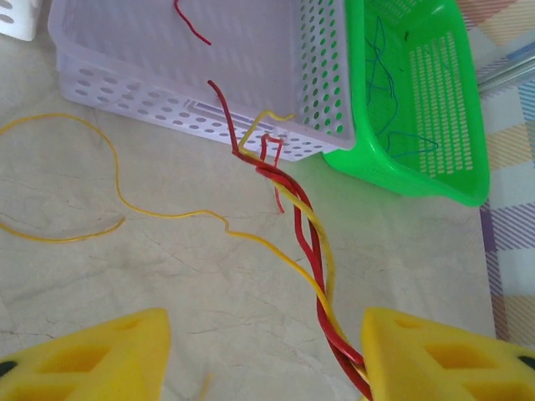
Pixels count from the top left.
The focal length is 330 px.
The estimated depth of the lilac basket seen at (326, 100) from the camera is 36 centimeters.
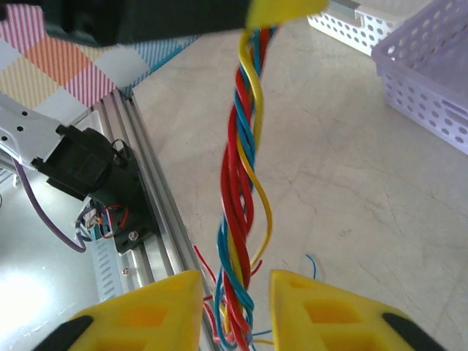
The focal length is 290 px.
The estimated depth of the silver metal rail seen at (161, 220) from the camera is 41 centimeters.
